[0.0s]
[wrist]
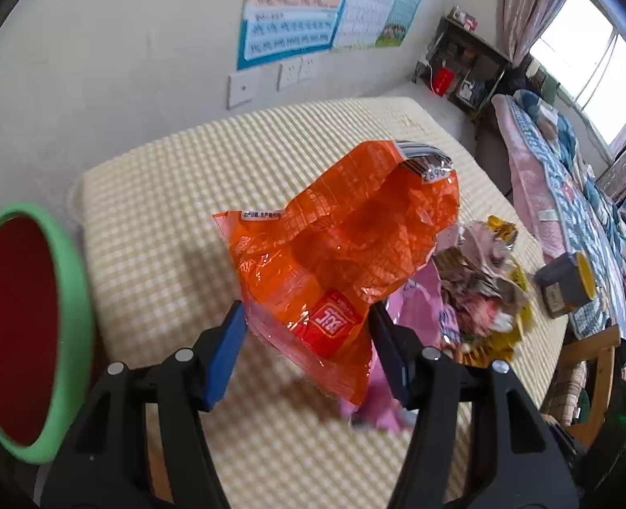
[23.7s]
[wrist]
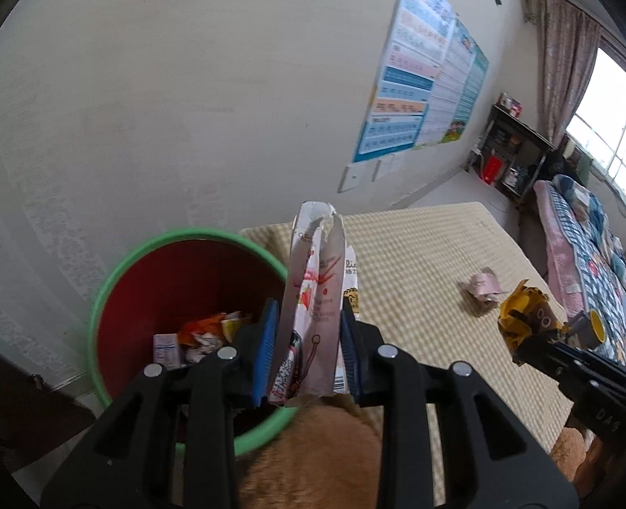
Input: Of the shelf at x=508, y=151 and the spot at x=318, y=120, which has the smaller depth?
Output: the spot at x=318, y=120
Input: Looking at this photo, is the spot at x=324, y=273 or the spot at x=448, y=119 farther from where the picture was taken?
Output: the spot at x=448, y=119
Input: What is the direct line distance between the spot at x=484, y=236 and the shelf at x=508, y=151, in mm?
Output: 2183 mm
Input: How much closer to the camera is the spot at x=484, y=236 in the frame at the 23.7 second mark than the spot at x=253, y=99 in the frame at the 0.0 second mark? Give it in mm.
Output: 84 mm
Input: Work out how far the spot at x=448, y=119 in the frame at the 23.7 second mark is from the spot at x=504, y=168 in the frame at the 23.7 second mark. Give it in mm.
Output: 1499 mm
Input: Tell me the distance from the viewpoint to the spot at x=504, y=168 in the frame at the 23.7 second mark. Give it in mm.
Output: 1798 mm
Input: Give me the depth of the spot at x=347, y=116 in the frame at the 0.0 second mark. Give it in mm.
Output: 308 mm
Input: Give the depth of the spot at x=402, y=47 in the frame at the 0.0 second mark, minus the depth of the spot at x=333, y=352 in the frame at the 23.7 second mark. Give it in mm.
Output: 919 mm
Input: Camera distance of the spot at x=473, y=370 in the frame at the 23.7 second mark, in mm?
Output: 61 mm
